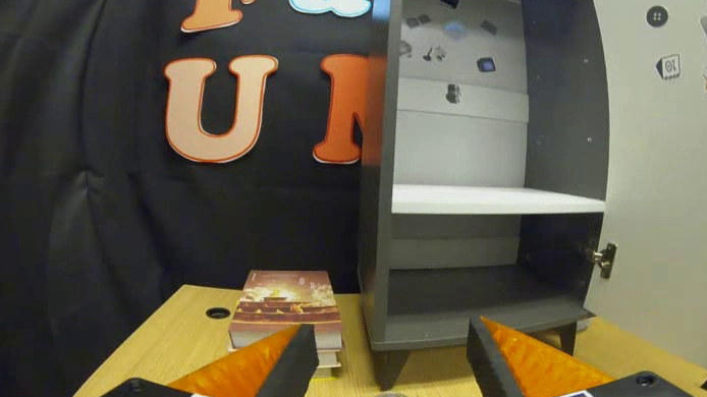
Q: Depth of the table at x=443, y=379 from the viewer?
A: About 43.9 cm.
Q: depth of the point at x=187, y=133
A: About 77.6 cm.
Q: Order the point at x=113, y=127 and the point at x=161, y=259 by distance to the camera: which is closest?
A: The point at x=113, y=127.
